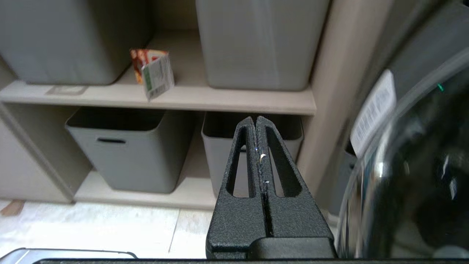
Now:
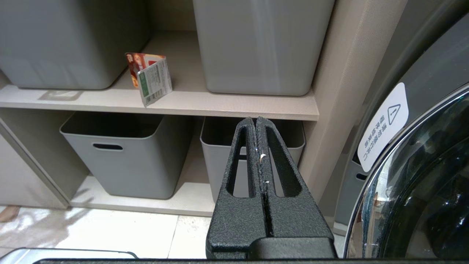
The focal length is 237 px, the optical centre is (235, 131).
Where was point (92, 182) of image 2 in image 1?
[95, 176]
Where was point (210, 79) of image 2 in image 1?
[211, 75]
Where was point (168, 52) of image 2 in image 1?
[171, 48]
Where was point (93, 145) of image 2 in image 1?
[98, 139]
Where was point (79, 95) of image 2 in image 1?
[84, 90]
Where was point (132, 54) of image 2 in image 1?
[136, 50]
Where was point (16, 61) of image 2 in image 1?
[24, 57]
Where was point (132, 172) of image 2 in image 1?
[134, 166]
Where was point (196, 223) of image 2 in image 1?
[197, 217]
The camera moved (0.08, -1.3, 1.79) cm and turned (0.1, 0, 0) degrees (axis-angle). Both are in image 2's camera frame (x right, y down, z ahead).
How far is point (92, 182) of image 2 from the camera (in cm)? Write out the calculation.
In image 1: (95, 176)
Lens distortion: small
Corrected for the turn = (95, 176) rotated by (-0.1, 0, 0) degrees = (95, 176)
Shift in y = 176 - 182 = -6 px, too small to triangulate
Depth ~ 83.3 cm
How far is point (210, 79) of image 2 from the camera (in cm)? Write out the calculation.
In image 1: (211, 75)
Lens distortion: small
Corrected for the turn = (211, 75) rotated by (-0.1, 0, 0) degrees = (211, 75)
Shift in y = 75 - 79 = -4 px, too small to triangulate
Depth ~ 50.4 cm
